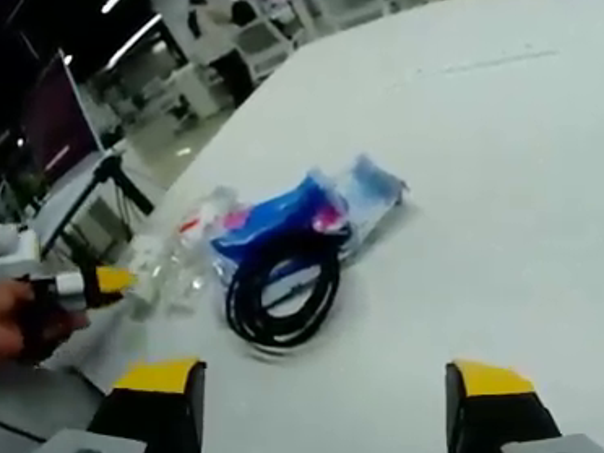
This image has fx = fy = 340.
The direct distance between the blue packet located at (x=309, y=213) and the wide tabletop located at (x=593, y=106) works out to 347 mm.
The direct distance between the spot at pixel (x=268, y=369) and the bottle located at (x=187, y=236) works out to 190 mm.
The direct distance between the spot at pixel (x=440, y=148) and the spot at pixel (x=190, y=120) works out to 4390 mm.
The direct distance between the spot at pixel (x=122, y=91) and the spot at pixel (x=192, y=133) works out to 1777 mm.
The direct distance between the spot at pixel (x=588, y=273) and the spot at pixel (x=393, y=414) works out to 163 mm.
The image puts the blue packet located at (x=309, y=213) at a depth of 340 mm.
